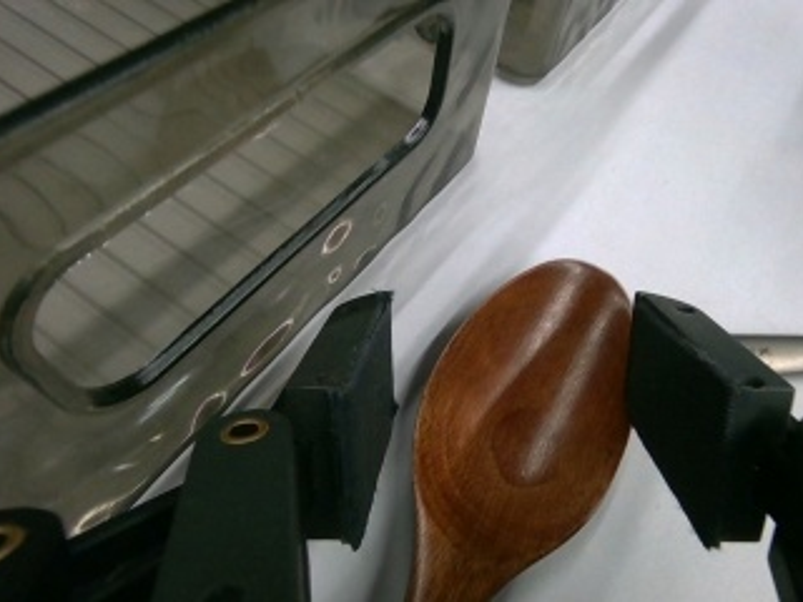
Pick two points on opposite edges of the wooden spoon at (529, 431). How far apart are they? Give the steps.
True size ≈ 3.7 cm
Edge pixels: (417, 426), (628, 436)
Size in the image = √((628 − 417)² + (436 − 426)²) = 211 px
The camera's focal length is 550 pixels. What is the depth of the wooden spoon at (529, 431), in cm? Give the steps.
Distance = focal length × true size / size in the image = 550 × 3.7 / 211 = 9.6 cm
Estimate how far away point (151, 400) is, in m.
0.086
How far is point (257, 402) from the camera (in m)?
0.115
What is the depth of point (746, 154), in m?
0.183
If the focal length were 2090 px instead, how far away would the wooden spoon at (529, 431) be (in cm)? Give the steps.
Distance = focal length × true size / size in the image = 2090 × 3.7 / 211 = 36.6 cm
